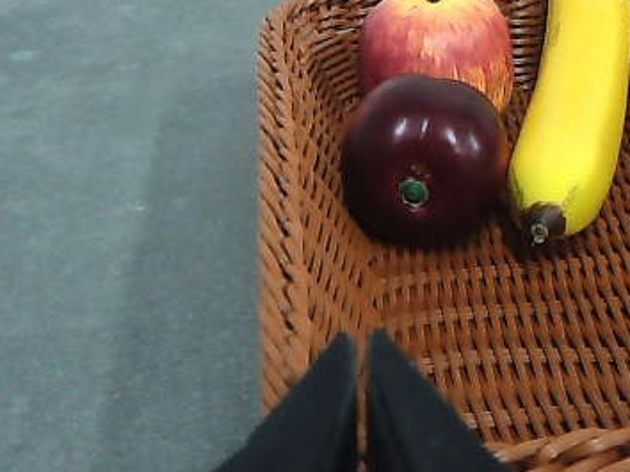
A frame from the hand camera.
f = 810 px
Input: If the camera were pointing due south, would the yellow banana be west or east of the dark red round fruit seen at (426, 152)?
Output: west
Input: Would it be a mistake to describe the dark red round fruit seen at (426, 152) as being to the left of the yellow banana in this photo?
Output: no
